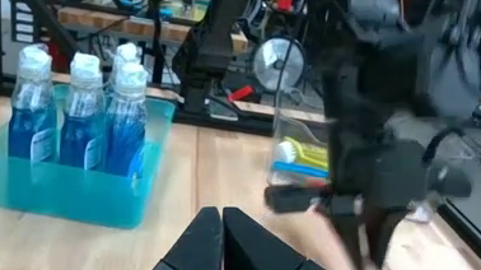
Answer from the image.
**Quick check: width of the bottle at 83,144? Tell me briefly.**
The bottle at 83,144 measures 3.8 cm across.

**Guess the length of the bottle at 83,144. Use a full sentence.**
The longest side of the bottle at 83,144 is approximately 11.1 cm.

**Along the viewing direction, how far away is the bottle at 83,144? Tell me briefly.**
The depth at the bottle at 83,144 is 41.3 cm.

